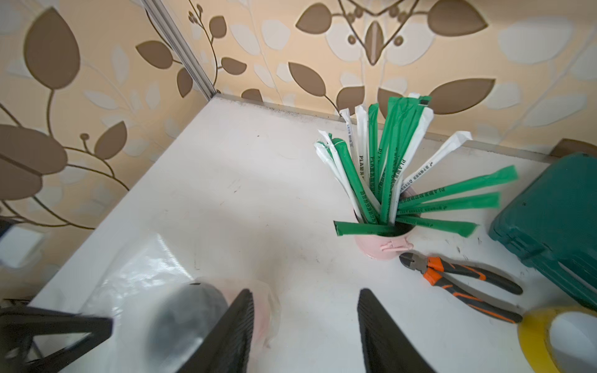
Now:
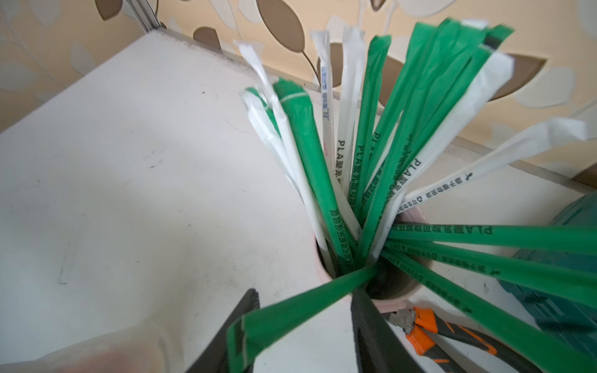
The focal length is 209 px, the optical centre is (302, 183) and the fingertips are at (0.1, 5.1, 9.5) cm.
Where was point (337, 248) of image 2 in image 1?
[368, 218]
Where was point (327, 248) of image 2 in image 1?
[362, 218]
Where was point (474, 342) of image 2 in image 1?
[469, 273]
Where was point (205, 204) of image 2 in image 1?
[275, 210]
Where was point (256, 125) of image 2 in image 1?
[320, 155]
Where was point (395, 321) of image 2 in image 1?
[413, 266]
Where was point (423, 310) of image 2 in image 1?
[433, 258]
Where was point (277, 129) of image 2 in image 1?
[332, 156]
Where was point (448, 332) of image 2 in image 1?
[451, 269]
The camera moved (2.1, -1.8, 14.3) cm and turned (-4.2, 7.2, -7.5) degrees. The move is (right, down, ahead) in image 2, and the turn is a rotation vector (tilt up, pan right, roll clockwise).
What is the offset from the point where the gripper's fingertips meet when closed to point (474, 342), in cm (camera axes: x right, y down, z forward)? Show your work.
Same point in image 1: (469, 273)
Lens distortion: small
With the camera's turn undone = (469, 273) rotated by (4.2, -7.2, 7.5) degrees = (415, 266)
Parallax in y = 266 - 342 = -76 px
Pixels from centre = 266 - 183 = 83 px
Depth = (focal length * move down - pixels from centre * move ahead) / parallax = (209 * (-1.8) - 83 * 14.3) / (-76) = (-376.2 - 1186.9) / (-76) = -1563.1 / (-76) = 20.6 cm
Right of the camera: about 16.8 cm
Down from the camera: about 14.7 cm
Offset = (right, down, depth) - fingertips = (16.8, 14.7, 20.6) - (0.1, 5.1, 9.5) = (16.7, 9.6, 11.1) cm
Is that point where the fingertips would close? no
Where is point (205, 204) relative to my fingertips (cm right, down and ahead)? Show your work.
Same point in image 1: (275, 210)
Lens distortion: small
With the camera's turn undone = (275, 210) rotated by (4.2, -7.2, 7.5) degrees = (246, 189)
Parallax in x = 246 - 205 = 41 px
Pixels from centre = 246 - 302 = -56 px
Depth = (focal length * move right - pixels from centre * move ahead) / parallax = (209 * 2.1 - (-56) * 14.3) / 41 = (438.9 - (-800.8)) / 41 = 1239.7 / 41 = 30.2 cm
Right of the camera: about -14.1 cm
Down from the camera: about 2.9 cm
Offset = (right, down, depth) - fingertips = (-14.1, 2.9, 30.2) - (0.1, 5.1, 9.5) = (-14.2, -2.2, 20.7) cm
Is that point where the fingertips would close? no
